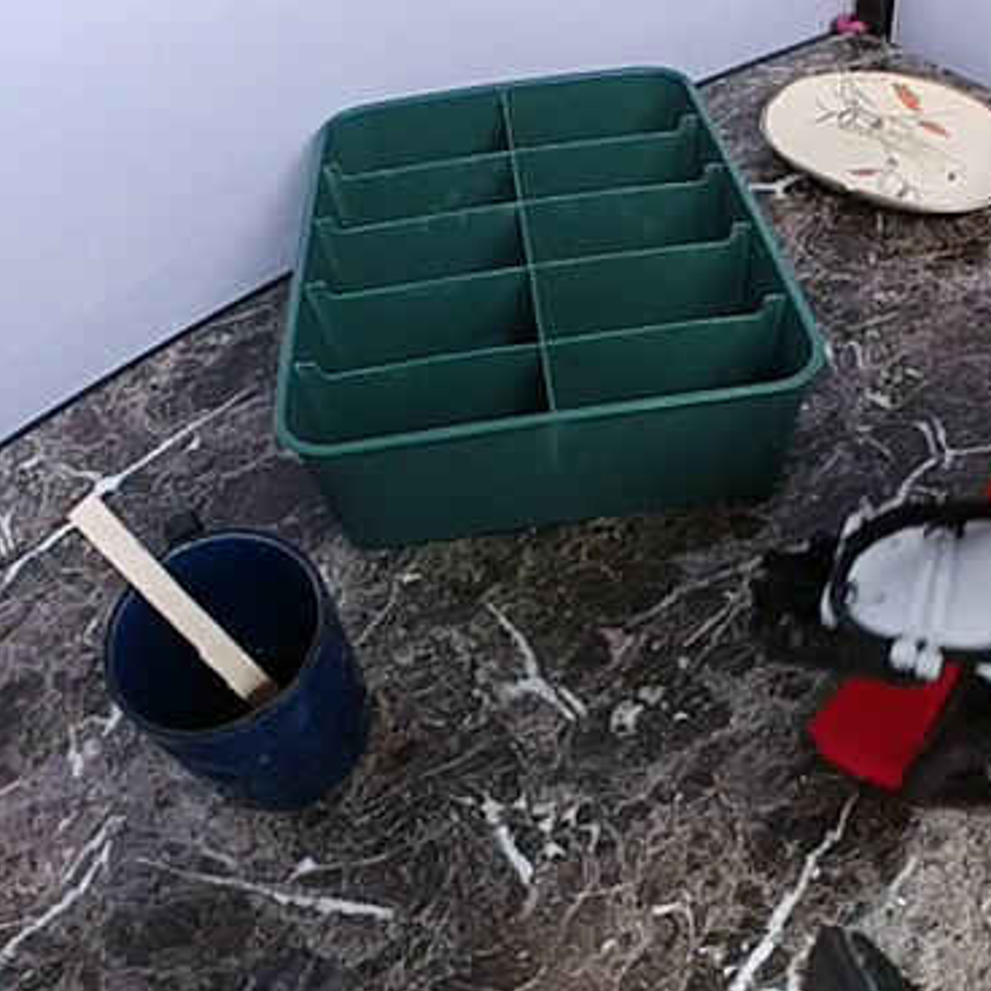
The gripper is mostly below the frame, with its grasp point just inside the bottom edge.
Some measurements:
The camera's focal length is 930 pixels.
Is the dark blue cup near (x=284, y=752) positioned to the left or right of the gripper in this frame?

left

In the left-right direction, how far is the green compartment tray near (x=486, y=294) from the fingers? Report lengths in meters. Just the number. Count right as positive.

-0.038

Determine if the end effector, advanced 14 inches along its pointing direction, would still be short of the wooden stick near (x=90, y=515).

no

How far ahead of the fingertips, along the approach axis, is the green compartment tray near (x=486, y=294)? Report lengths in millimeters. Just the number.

397

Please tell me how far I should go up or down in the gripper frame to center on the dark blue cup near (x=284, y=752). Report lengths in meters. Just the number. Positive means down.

0.126

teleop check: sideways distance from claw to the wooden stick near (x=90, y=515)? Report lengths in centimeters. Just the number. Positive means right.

-17.8

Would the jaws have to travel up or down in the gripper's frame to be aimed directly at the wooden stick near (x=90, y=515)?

down

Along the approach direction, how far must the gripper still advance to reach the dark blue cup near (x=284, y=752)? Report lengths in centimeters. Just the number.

18.9

